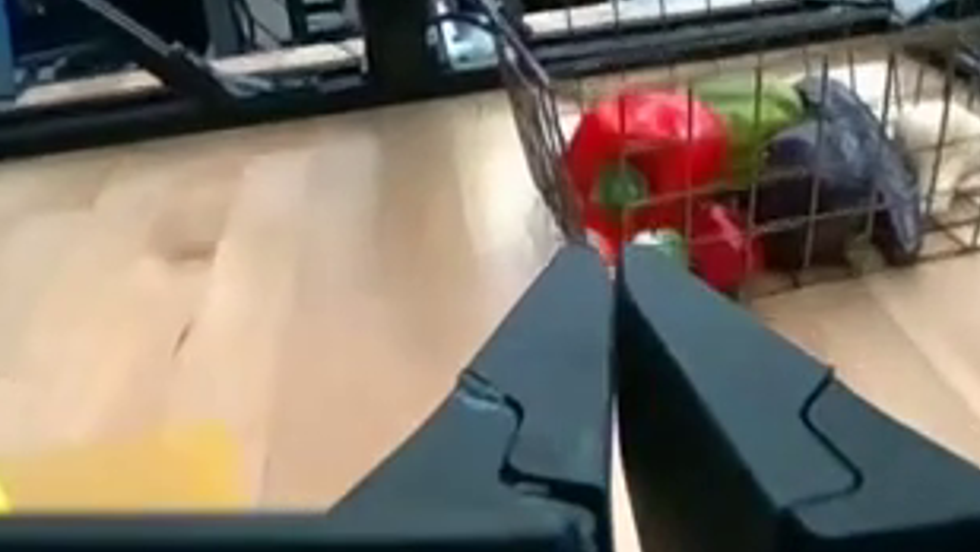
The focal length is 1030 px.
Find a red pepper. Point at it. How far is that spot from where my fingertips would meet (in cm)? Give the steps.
Where the fingertips would meet: pixel (596, 304), depth ≈ 10.9 cm
Red pepper: pixel (648, 144), depth ≈ 48.9 cm
Ahead = object depth − fingertip depth = 48.9 − 10.9 = 38.0 cm
Right of the fingertips ≈ 6.1 cm
Down from the fingertips ≈ -1.1 cm
Straight-line distance = √(ahead² + right² + down²) = √(38.0² + 6.1² + (-1.1)²) = 38.5 cm
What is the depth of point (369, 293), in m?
0.514
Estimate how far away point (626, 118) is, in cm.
50.5
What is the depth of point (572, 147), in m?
0.514
